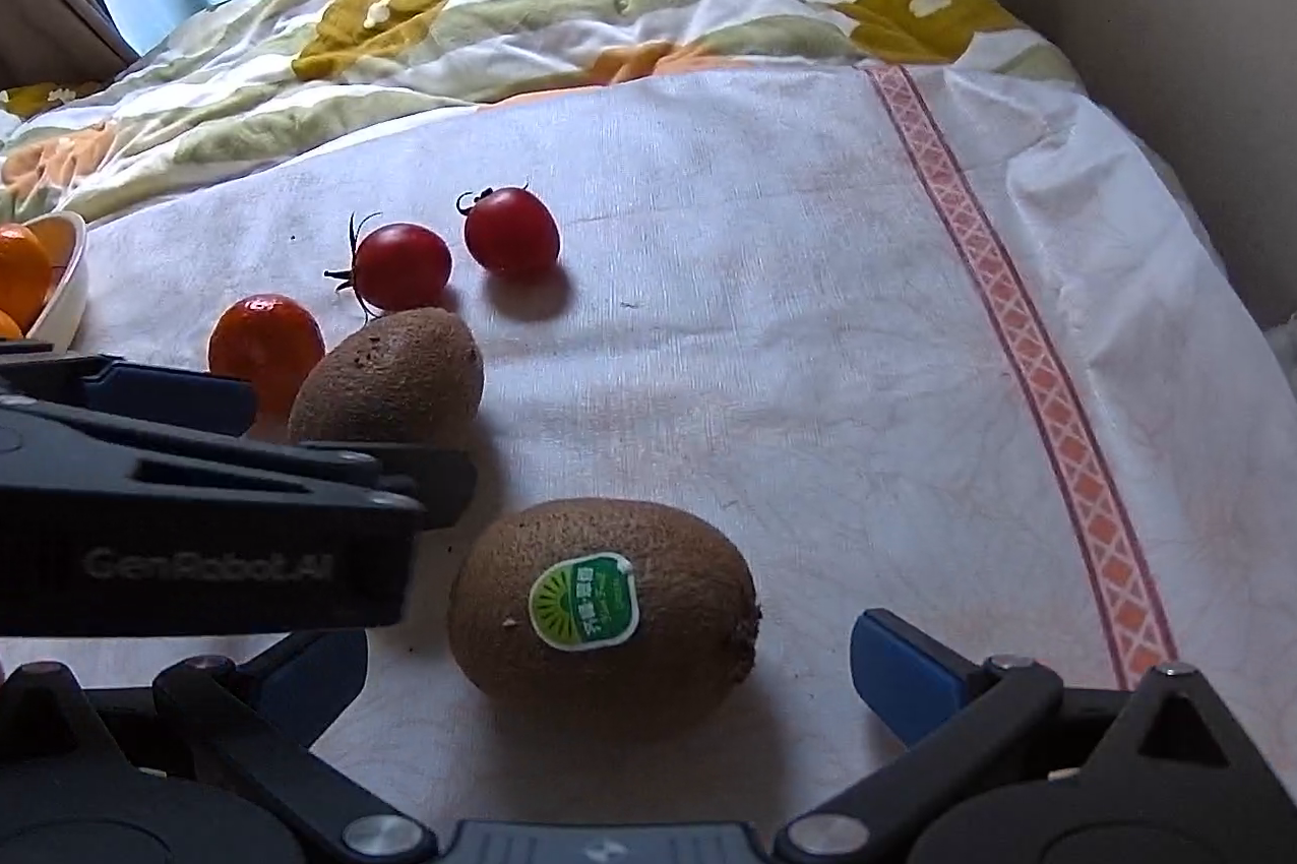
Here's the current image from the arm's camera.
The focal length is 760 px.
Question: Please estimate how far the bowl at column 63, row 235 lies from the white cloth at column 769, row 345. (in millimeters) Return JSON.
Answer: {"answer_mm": 364}

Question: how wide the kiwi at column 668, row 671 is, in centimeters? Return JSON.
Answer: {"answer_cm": 6.2}

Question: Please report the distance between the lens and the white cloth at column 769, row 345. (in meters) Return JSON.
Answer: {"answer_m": 0.218}

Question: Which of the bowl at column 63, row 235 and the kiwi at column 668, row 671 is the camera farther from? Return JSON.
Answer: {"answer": "bowl"}

